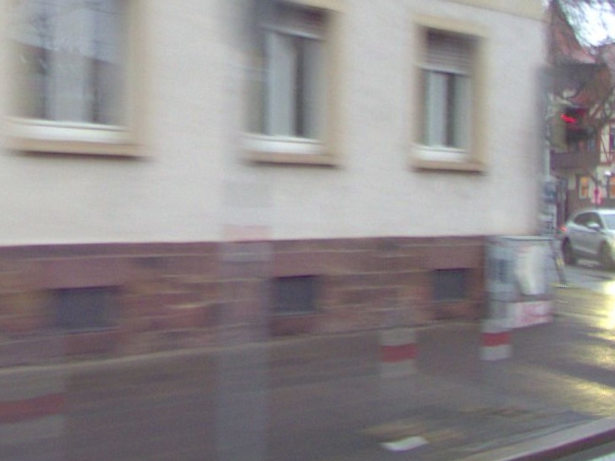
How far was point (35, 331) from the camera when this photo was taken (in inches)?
295

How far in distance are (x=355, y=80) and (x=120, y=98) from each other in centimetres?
308

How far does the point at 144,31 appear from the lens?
8.34 m

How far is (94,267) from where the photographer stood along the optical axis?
7939 mm

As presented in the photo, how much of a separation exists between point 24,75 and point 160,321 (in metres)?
2.55

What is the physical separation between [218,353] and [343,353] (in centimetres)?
120

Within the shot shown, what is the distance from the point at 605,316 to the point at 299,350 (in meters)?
5.85

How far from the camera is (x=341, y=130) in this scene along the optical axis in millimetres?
10307

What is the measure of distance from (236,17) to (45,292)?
134 inches

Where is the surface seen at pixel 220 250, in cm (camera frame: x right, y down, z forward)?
(-86, 19, 901)

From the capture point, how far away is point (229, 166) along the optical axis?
9.17m

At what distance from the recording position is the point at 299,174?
9.88m

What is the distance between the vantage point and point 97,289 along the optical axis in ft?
26.3

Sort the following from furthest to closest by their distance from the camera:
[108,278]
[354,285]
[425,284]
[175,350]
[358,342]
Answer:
1. [425,284]
2. [354,285]
3. [358,342]
4. [175,350]
5. [108,278]

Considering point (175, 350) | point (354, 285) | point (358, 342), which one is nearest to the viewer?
point (175, 350)

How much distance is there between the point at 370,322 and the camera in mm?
10611

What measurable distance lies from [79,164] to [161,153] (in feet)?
3.05

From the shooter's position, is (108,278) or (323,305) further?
(323,305)

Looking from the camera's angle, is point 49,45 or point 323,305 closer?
point 49,45

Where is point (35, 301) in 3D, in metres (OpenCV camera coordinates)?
(-2.30, 0.59, 7.50)

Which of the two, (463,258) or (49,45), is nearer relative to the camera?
(49,45)

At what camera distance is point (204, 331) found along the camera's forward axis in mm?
8888

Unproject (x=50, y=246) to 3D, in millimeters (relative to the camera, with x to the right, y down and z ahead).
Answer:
(-2194, 138, 7586)
